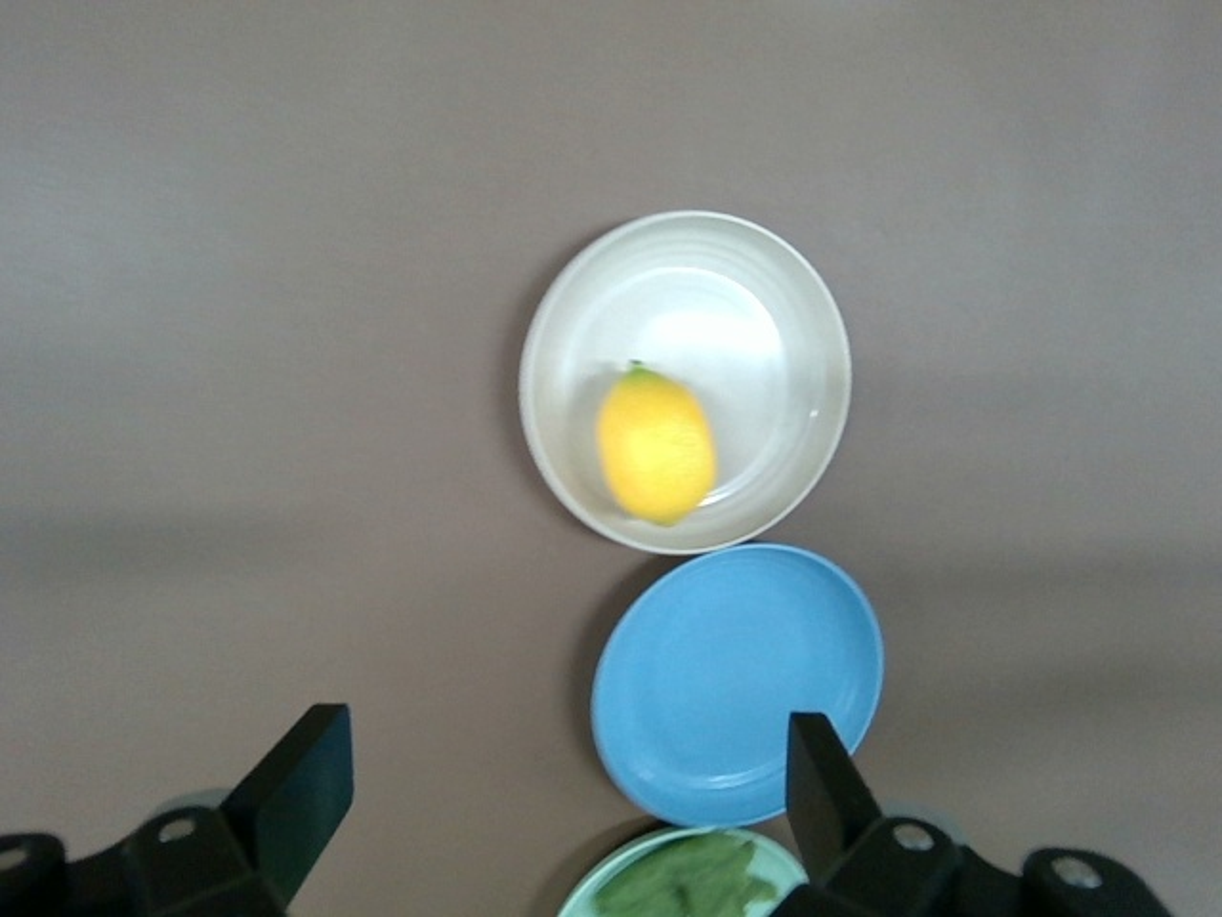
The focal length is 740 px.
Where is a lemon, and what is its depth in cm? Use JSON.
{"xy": [655, 444], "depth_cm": 39.0}
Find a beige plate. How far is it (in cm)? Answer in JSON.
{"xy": [793, 316], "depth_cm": 44.3}
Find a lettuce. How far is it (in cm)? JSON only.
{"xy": [697, 885], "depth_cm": 49.9}
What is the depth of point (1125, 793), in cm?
59.6
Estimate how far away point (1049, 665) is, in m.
0.55
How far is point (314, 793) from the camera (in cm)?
13.2
